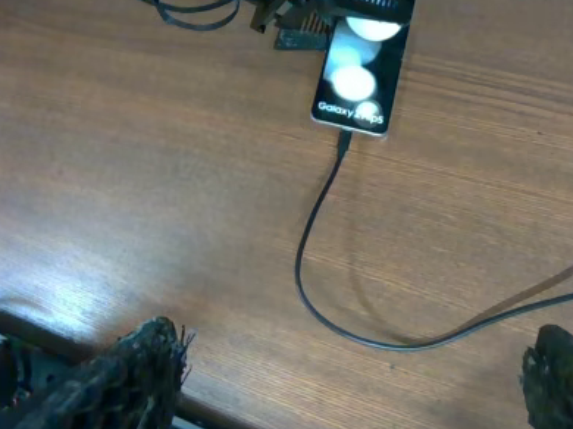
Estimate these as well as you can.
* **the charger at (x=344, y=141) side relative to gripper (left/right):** Left.
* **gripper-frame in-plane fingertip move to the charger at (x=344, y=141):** 1.5 centimetres to the left, 8.7 centimetres down.
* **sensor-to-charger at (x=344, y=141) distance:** 44.0 centimetres.
